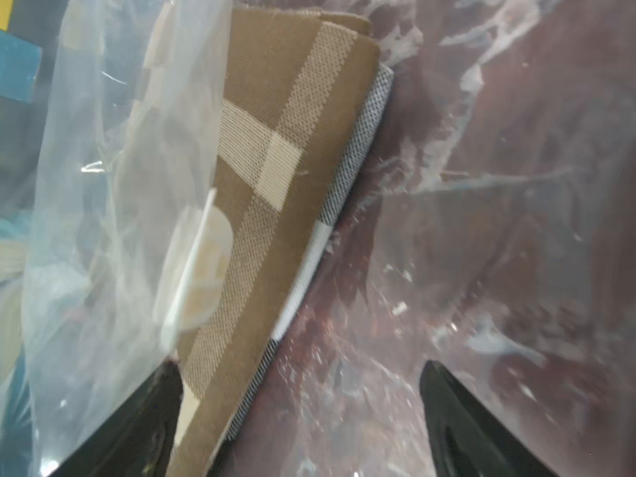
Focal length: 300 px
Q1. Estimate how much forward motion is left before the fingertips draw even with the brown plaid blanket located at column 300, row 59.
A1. Close to 10.8 centimetres.

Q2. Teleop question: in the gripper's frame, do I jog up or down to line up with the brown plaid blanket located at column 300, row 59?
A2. It's up in the gripper's frame.

